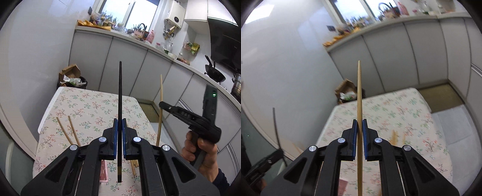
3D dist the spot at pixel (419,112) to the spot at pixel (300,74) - 0.77 m
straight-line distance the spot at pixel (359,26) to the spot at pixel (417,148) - 1.53 m
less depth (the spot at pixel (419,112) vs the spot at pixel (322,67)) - the spot at pixel (419,112)
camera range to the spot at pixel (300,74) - 0.56 m
